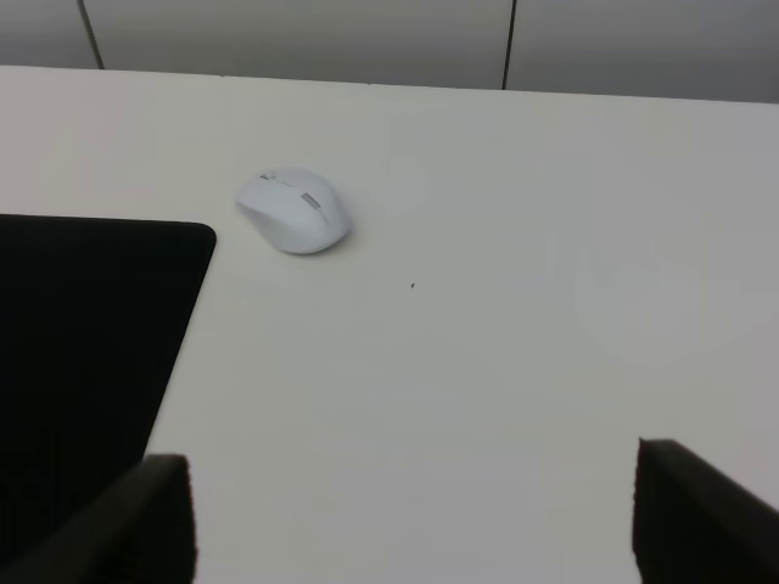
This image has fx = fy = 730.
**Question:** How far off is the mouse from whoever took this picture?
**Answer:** approx. 51.0 cm

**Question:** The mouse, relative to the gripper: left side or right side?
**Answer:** left

